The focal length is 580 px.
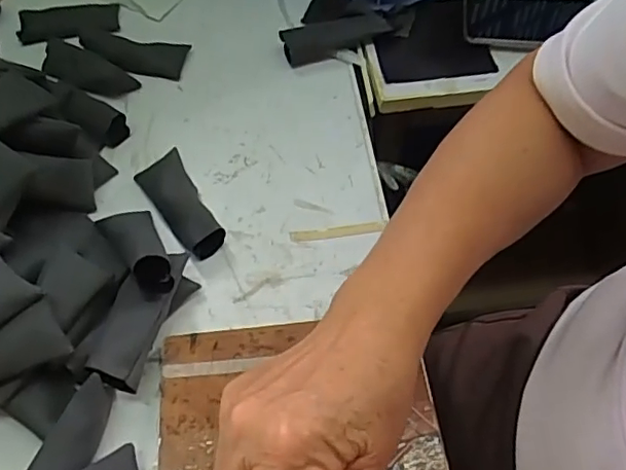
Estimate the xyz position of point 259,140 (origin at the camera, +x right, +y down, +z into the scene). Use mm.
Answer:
(-49, -86, 522)

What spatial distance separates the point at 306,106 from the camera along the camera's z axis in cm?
54.0

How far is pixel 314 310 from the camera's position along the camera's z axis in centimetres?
43.5

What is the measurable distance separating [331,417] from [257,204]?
0.29 metres

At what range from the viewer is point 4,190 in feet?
1.29

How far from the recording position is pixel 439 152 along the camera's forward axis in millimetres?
334

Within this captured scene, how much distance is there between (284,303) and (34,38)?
40.9 centimetres

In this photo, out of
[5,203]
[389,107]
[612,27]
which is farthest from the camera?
[389,107]

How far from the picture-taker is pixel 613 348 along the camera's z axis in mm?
360

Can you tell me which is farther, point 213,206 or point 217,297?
point 213,206

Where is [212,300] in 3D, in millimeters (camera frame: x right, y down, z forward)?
(-77, 50, 439)

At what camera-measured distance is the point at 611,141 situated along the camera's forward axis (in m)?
0.32

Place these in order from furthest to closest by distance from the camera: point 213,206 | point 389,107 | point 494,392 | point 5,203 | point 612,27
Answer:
point 389,107 > point 213,206 > point 494,392 > point 5,203 > point 612,27

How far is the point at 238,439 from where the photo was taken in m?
0.22

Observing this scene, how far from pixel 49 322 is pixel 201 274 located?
11.8 centimetres

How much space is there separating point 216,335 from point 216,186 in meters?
0.14

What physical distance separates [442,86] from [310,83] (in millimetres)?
124

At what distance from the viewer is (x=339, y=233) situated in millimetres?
468

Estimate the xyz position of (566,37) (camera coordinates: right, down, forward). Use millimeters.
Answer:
(138, -108, 318)

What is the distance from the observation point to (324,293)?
0.44 meters

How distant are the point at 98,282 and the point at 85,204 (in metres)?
0.10

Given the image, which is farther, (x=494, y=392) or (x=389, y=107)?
(x=389, y=107)

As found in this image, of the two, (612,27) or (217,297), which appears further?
(217,297)
